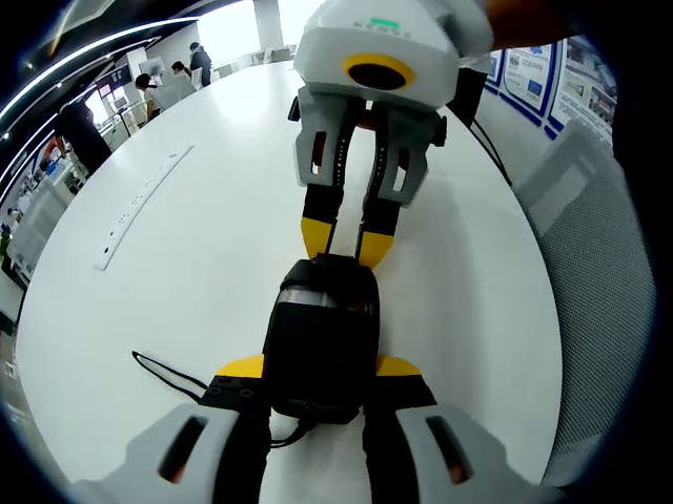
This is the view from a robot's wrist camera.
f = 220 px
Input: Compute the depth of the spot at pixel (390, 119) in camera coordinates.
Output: 10.6 centimetres from the camera.
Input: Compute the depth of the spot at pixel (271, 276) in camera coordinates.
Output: 18.1 centimetres from the camera.
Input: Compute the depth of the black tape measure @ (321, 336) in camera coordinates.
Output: 7.5 centimetres from the camera.
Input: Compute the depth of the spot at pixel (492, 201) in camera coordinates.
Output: 23.0 centimetres from the camera.
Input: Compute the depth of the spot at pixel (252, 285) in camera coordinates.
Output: 17.7 centimetres from the camera.
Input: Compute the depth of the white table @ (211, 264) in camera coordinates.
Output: 19.0 centimetres from the camera.
